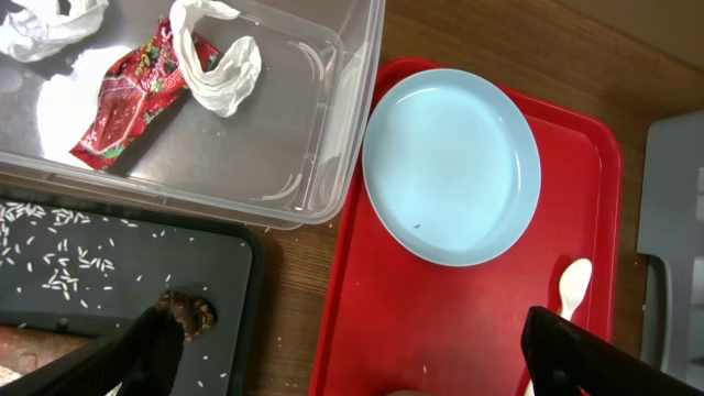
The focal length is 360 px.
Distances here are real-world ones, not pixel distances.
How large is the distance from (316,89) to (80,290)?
0.802 ft

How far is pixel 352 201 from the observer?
31.8 centimetres

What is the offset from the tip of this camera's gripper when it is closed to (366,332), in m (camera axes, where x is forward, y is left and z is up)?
(0.217, -0.013, -0.083)

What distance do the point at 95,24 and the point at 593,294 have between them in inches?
20.54

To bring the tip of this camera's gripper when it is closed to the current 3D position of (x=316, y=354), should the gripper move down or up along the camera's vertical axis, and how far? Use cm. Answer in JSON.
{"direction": "down", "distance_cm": 9.3}

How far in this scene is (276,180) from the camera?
30.5 centimetres

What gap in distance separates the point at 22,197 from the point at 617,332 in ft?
1.851

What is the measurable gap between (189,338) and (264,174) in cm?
13.9

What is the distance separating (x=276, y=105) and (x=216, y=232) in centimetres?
12.0

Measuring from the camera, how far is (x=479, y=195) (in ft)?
1.158

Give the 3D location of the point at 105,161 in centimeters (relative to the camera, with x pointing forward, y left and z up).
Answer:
(25.9, 18.1, 2.8)

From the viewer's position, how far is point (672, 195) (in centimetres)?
38.3

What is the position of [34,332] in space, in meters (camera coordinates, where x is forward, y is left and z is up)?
(0.246, 0.221, -0.093)

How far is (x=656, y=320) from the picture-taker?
1.264ft

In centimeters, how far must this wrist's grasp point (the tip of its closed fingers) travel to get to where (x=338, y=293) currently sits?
21.6

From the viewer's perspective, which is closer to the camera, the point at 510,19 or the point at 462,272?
the point at 462,272

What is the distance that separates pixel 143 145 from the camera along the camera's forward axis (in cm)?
28.0

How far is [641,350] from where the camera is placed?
390 mm

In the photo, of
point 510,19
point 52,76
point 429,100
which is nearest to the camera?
point 52,76

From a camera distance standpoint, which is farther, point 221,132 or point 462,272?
point 462,272

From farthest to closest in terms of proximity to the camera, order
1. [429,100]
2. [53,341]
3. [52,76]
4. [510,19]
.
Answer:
[510,19], [429,100], [52,76], [53,341]

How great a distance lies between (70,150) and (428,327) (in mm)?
321

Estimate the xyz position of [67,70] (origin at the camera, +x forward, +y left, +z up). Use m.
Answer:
(0.272, 0.219, 0.099)

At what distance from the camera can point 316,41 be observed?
1.071 feet

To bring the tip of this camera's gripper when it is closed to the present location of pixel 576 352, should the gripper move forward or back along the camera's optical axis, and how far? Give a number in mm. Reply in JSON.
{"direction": "back", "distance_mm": 23}

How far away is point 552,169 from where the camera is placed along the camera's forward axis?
1.255 ft

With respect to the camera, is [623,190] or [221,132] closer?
[221,132]
